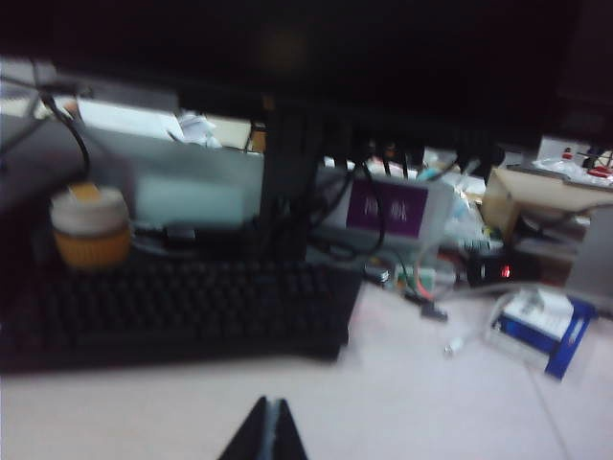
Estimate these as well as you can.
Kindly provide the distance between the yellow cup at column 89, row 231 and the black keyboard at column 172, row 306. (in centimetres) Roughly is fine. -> 14 centimeters.
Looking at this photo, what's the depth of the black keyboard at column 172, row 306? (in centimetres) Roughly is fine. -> 49 centimeters.
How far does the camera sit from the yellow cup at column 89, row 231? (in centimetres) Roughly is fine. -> 52 centimeters.
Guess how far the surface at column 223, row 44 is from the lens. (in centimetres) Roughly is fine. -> 44 centimeters.
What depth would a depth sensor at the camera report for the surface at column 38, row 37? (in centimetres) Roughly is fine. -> 49 centimeters.
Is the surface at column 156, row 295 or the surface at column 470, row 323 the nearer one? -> The surface at column 156, row 295.
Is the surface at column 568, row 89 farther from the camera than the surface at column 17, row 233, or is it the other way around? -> The surface at column 568, row 89.
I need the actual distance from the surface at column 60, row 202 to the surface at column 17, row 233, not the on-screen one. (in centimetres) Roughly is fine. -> 6 centimeters.
